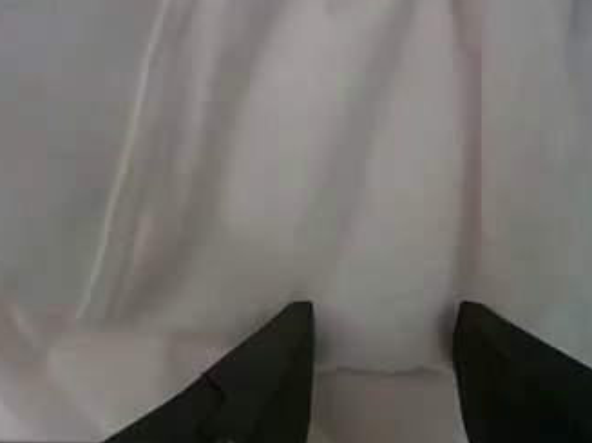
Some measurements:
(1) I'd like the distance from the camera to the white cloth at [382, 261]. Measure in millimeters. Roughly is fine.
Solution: 110 millimetres from the camera.
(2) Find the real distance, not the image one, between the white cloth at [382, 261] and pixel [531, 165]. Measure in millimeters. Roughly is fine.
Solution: Estimated: 34 millimetres.
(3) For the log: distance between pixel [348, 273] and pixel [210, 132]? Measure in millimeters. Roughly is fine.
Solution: 38 millimetres
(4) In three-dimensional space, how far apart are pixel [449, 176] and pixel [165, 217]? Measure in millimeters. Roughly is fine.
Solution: Approximately 55 millimetres.
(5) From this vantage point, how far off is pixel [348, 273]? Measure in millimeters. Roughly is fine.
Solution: 110 millimetres.
